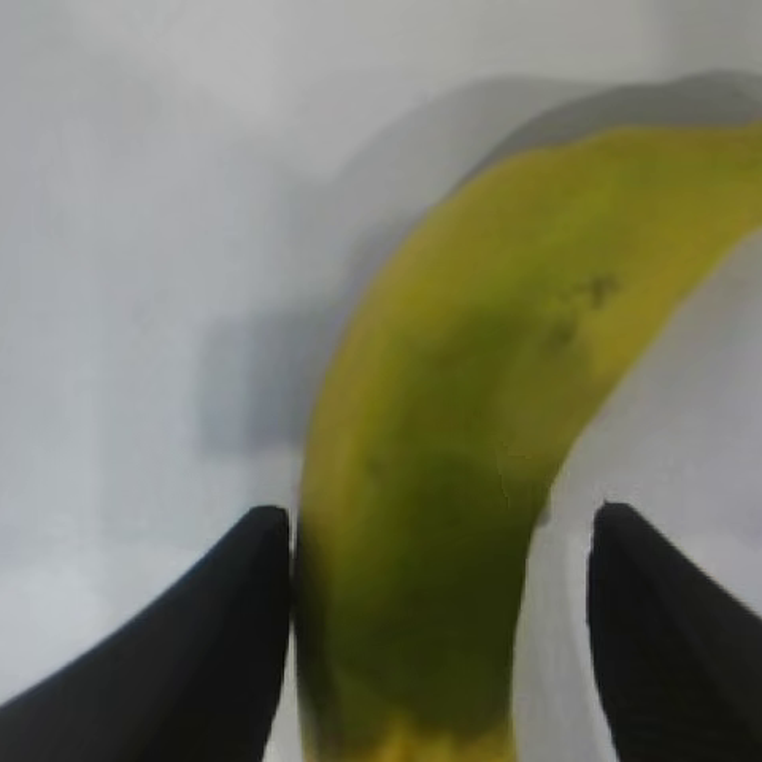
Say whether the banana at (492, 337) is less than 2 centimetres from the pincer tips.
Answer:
No.
